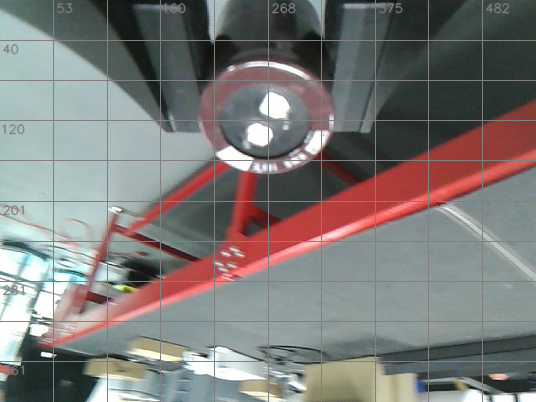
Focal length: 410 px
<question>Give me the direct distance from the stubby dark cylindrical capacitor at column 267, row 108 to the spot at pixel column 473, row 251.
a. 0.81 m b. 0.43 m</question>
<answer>a</answer>
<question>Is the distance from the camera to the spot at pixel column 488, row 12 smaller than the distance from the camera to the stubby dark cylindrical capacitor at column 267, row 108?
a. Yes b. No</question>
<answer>b</answer>
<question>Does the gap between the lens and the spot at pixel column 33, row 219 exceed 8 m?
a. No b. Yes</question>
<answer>a</answer>
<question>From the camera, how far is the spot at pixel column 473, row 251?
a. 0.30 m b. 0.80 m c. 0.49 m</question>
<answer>b</answer>
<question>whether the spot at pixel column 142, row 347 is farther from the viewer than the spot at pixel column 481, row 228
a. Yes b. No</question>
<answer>a</answer>
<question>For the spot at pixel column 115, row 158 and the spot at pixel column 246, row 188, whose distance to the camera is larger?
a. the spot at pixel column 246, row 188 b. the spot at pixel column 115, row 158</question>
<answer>b</answer>
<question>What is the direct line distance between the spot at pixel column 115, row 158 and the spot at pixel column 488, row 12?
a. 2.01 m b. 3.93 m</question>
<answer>a</answer>
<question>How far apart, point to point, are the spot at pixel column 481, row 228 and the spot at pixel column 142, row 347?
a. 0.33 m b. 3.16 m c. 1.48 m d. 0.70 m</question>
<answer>c</answer>
